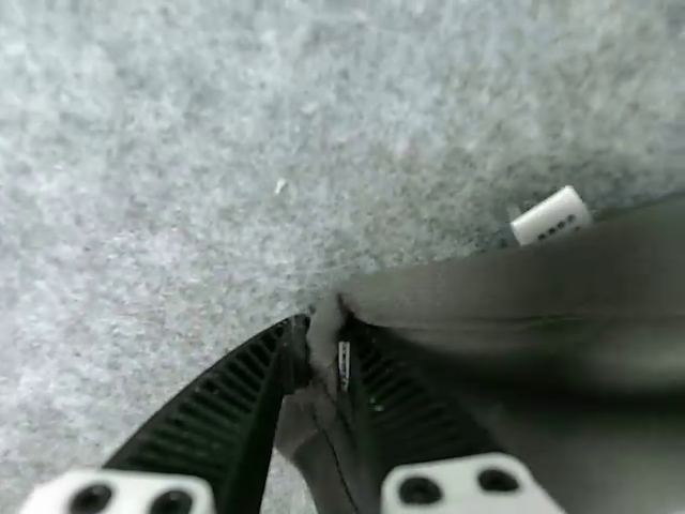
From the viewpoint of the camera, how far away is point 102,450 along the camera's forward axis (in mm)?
165

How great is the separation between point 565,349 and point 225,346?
101 mm

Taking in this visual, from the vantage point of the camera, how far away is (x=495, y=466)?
76 millimetres

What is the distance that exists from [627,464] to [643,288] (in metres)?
0.050

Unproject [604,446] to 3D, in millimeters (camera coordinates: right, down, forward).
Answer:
(78, 55, 138)

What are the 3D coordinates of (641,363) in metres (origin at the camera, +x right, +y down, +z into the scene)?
(0.089, 0.032, 0.139)

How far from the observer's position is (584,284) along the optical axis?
0.140m

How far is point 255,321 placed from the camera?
15.0 centimetres

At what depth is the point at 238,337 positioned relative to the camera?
0.152 metres

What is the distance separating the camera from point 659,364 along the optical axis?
0.454ft

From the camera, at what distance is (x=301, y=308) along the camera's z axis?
14.9 cm

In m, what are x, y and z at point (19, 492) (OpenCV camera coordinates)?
(-0.111, 0.086, 0.173)

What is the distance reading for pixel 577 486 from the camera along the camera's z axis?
5.35 inches

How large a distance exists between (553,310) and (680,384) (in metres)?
0.040

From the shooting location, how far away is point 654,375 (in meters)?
0.139
